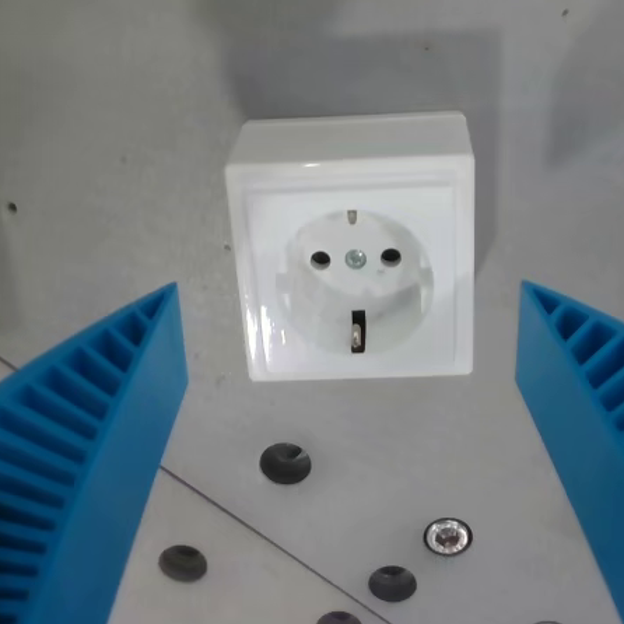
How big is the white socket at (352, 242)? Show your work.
Real span ≈ 7.2 cm
Edge pixels: (347, 118), (358, 377)
Apparent span = √((358 − 347)² + (377 − 118)²) = 259 px
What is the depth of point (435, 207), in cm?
20.4
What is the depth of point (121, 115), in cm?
24.8
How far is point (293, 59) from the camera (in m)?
0.24
